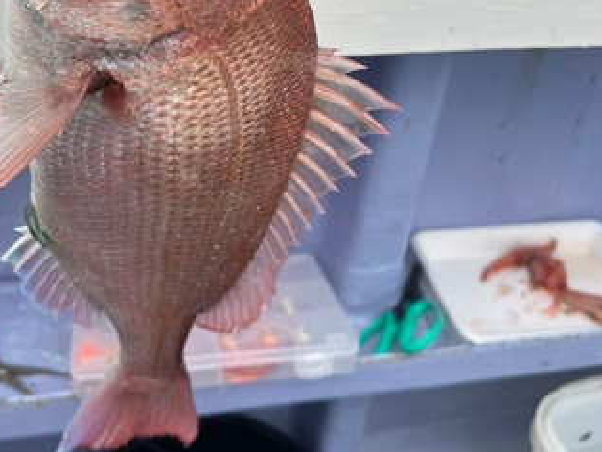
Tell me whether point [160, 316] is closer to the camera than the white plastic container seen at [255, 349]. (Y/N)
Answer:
Y
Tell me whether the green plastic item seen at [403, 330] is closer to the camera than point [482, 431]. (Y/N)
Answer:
Y
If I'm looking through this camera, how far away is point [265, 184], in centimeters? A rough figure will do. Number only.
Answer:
51
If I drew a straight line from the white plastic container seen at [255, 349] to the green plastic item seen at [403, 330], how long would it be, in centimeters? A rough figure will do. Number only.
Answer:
15
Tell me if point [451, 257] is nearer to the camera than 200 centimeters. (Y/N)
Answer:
Y
